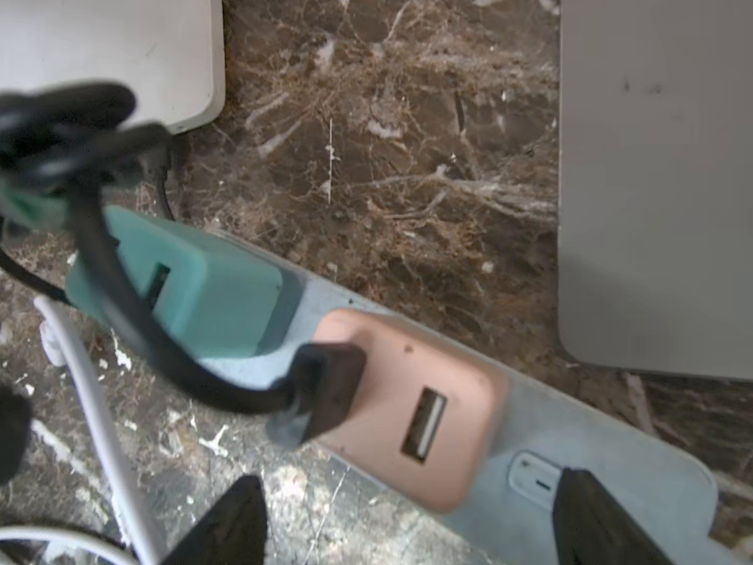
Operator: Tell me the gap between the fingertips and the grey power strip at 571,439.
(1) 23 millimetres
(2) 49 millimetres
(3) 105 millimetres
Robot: (2) 49 millimetres
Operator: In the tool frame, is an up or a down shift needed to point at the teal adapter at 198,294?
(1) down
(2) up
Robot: (2) up
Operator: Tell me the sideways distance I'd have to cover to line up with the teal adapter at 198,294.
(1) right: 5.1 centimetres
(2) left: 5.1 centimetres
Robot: (2) left: 5.1 centimetres
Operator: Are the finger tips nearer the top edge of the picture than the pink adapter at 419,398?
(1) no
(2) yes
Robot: (1) no
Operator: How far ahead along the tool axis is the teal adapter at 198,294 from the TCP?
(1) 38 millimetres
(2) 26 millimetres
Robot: (2) 26 millimetres
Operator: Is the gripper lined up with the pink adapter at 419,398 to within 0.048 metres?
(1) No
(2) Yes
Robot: (2) Yes
